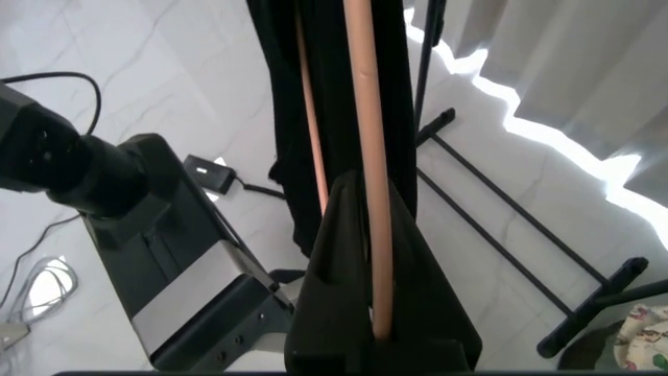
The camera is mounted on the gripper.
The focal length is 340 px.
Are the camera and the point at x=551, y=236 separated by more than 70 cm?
yes

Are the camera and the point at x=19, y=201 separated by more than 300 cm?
no

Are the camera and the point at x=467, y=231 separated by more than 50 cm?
yes

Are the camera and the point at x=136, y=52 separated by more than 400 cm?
no

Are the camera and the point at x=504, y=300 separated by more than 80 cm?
yes

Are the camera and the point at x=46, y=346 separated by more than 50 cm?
yes

